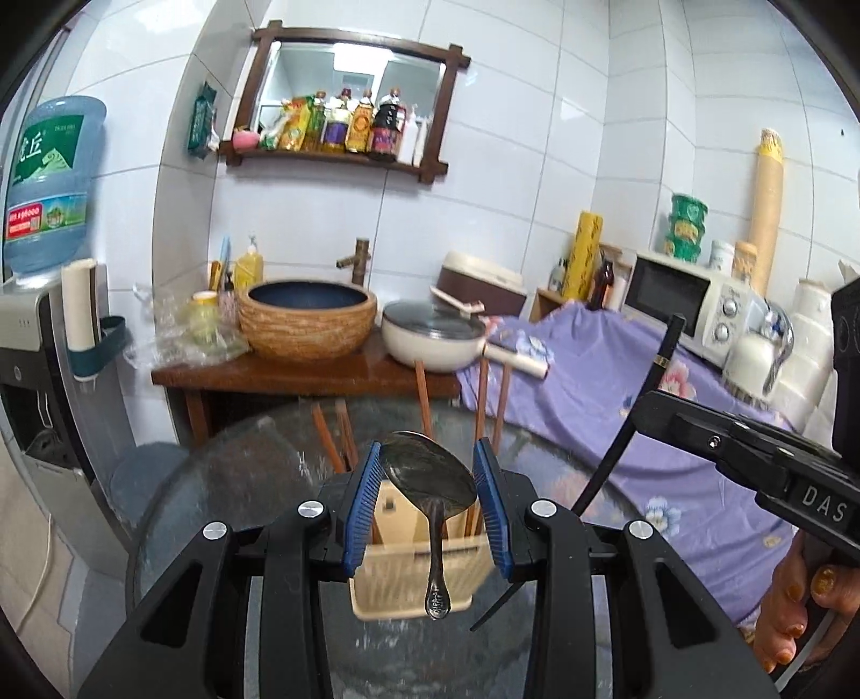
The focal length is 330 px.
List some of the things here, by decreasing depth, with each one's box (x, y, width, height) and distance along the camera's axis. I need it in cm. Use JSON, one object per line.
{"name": "yellow soap bottle", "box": [234, 236, 29, 56], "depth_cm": 90.7}
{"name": "green round container", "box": [664, 235, 37, 28], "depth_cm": 79.0}
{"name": "green round container", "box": [668, 216, 38, 29], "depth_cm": 78.3}
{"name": "green round container", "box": [672, 194, 36, 36], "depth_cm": 74.5}
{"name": "brown round basin", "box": [238, 280, 139, 82], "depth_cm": 67.9}
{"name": "brown wooden chopstick", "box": [312, 403, 35, 70], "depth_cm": 23.5}
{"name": "beige plastic utensil holder", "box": [350, 480, 143, 141], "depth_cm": 23.3}

